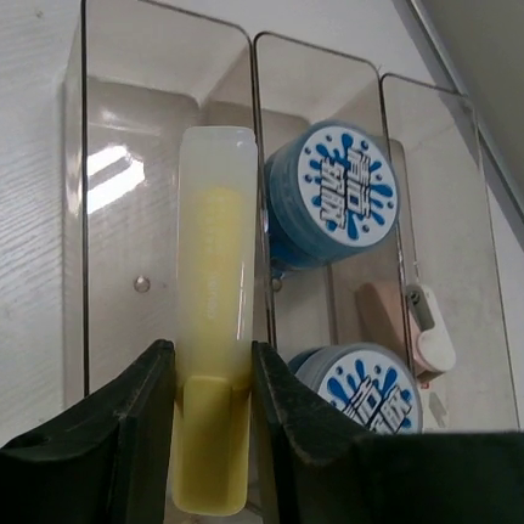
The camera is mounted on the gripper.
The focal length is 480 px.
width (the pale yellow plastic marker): 0.022 meters
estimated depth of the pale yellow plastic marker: 0.139 meters
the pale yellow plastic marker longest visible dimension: 0.114 meters
